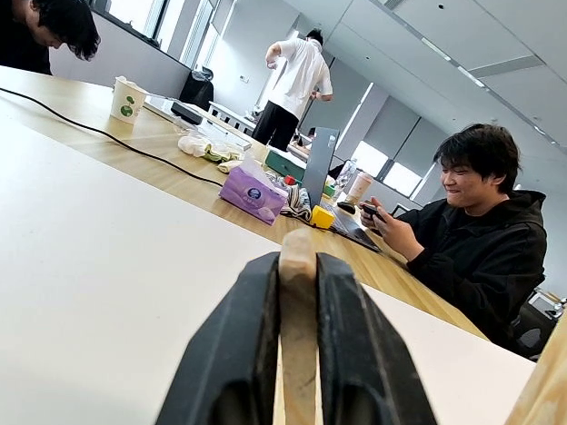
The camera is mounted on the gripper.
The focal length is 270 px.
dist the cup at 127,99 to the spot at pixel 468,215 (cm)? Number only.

95.5

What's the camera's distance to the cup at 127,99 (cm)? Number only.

62.4

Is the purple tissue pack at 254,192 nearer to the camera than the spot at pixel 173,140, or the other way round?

purple tissue pack at 254,192

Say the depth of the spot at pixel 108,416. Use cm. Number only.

12.9

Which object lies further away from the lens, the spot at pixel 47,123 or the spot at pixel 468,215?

spot at pixel 468,215

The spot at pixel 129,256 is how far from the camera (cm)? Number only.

24.0

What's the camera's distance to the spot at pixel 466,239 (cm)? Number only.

79.5

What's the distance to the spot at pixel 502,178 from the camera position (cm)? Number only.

76.1

